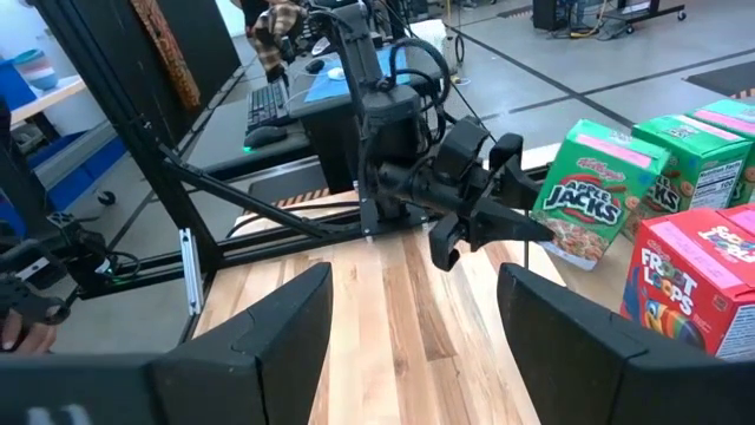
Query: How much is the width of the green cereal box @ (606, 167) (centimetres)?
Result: Around 7.3 centimetres across.
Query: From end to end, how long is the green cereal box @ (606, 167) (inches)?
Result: I'd put the green cereal box @ (606, 167) at 5.2 inches.
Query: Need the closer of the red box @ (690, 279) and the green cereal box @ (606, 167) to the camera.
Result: The red box is in front.
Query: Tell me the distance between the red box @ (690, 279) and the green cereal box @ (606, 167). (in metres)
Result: That's roughly 0.129 metres.
